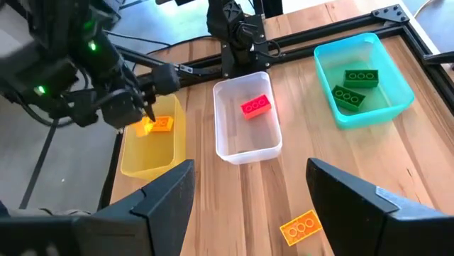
[request] Looking at this image, if the gripper moves 9cm forward, will the fingertips travel beyond the small orange block at x=305, y=225?
1. No 2. Yes
[reply] 1
[request] Straight-line from the fingertips, is the green block at x=349, y=99 further than 20cm away?
1. No 2. Yes
[reply] 2
[request] In the image, to move the green block at x=349, y=99 to the small orange block at x=305, y=225, is the direction down or up?
1. down 2. up
[reply] 1
